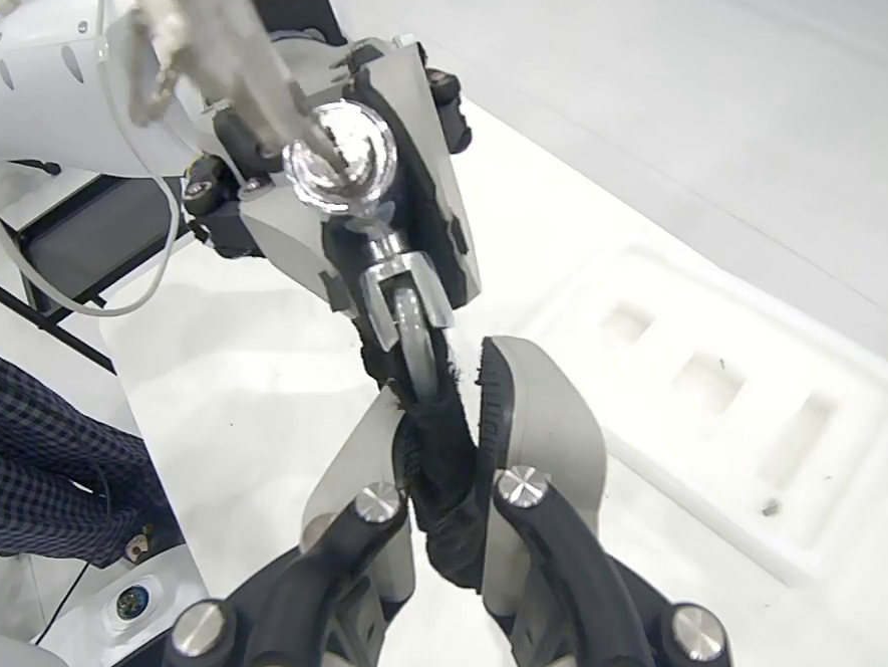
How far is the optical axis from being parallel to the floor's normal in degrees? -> ~34 deg.
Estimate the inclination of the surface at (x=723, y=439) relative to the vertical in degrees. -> ~88 deg.
